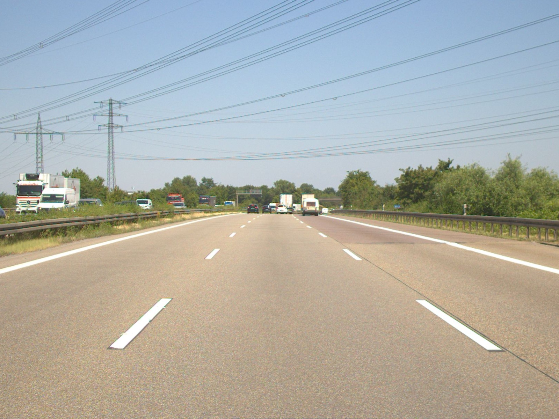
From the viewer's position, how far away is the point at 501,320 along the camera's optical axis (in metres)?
14.9

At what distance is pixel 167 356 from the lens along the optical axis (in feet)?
37.3

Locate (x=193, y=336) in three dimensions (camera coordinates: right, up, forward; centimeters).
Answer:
(-93, -137, 1299)

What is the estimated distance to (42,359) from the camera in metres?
11.1

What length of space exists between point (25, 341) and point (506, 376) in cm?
510

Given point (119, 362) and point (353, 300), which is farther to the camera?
point (353, 300)

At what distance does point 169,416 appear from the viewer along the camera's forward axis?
8305mm

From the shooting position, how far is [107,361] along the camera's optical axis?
36.1ft

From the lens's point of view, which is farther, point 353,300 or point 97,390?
point 353,300

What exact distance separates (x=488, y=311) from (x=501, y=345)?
3595 mm

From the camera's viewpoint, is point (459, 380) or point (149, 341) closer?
point (459, 380)

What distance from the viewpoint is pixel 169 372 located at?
10474 mm

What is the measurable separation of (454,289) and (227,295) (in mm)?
4000

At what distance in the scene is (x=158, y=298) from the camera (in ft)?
57.6

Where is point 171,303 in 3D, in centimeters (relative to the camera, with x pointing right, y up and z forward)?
(-153, -132, 1686)

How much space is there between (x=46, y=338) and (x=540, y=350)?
5124 millimetres

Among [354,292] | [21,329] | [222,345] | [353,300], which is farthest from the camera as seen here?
[354,292]

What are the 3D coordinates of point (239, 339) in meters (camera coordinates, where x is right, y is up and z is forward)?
(-0.42, -1.38, 12.79)

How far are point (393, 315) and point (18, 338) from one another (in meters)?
5.14

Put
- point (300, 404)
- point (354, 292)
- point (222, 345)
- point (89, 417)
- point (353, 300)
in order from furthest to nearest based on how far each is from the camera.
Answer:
point (354, 292) > point (353, 300) > point (222, 345) > point (300, 404) > point (89, 417)

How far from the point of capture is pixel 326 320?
14.9 m

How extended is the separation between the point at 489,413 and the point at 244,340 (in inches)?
179

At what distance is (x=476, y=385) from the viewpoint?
9.78 m
